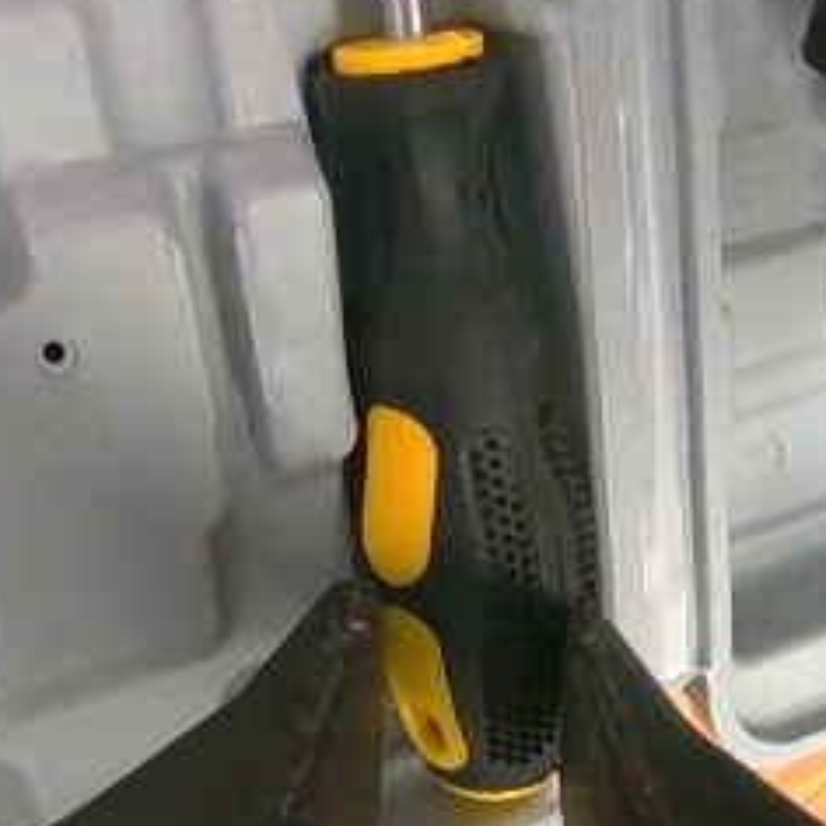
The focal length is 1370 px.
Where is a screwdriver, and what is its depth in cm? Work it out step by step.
Position in the image: (467, 477)
Edges: (332, 215), (555, 191)
Apparent span = sqrt((555 - 332)**2 + (215 - 191)**2) = 224 px
True span ~ 2.2 cm
Distance from the camera = focal length * true span / apparent span = 1370 * 2.2 / 224 = 13.5 cm
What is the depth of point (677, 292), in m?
0.14
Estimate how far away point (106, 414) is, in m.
0.13
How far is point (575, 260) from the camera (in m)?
0.13
